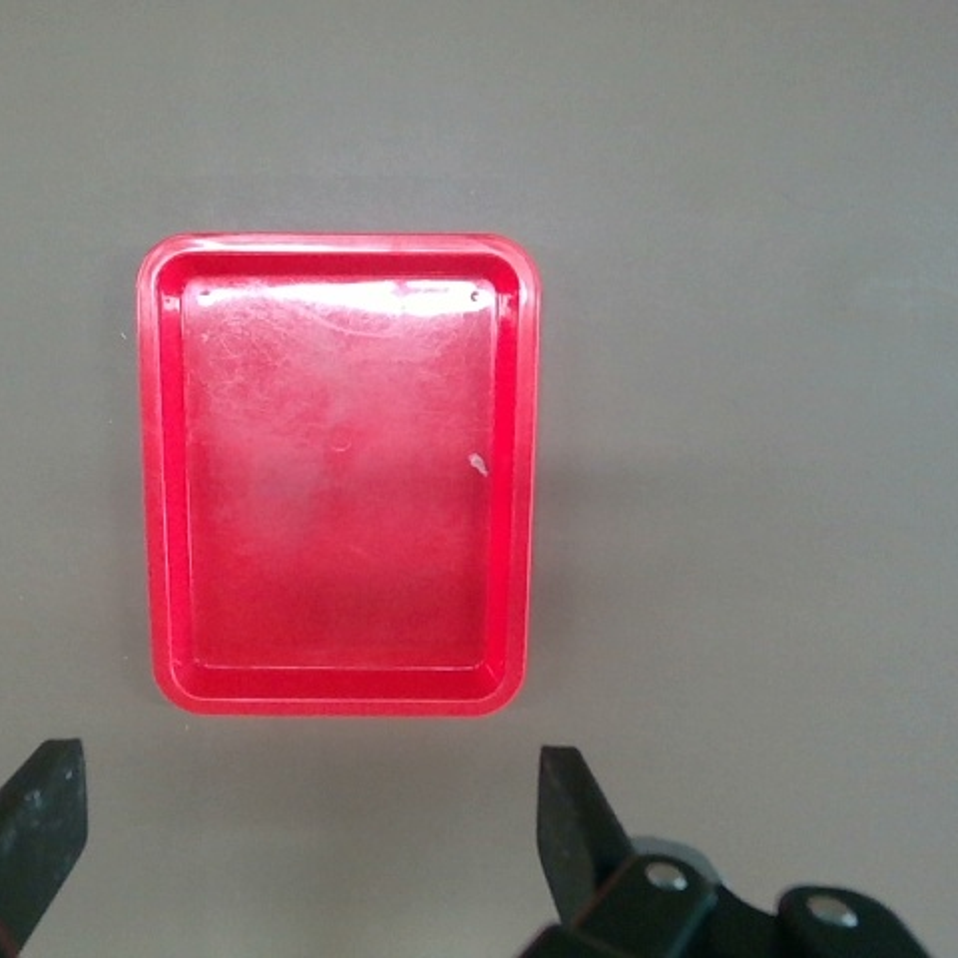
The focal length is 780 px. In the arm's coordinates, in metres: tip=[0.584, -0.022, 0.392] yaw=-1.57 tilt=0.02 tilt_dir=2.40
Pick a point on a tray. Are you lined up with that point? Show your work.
Tray: pixel (338, 384)
Spot straight below the gripper: (360, 492)
Gap right in the picture ≈ -0.014 m
Gap up in the picture ≈ 0.077 m
Picture right, in the arm's axes = (cos(yaw), sin(yaw)) = (cos(-1.57), sin(-1.57)) = (0.001, -1.000)
Picture up, in the arm's axes = (-sin(yaw), cos(yaw)) = (1.000, 0.001)
Move = gap right × picture right + gap up × picture up = -0.014 × (0.001, -1.000) + 0.077 × (1.000, 0.001) = (0.077, 0.014) m
Target = tip + move = (0.584, -0.022) + (0.077, 0.014) = (0.661, -0.008) m
Distance to move = √(0.077² + 0.014²) = 0.078 m
Lined up (within 0.02 m)? 0.078 ≥ 0.02, so no
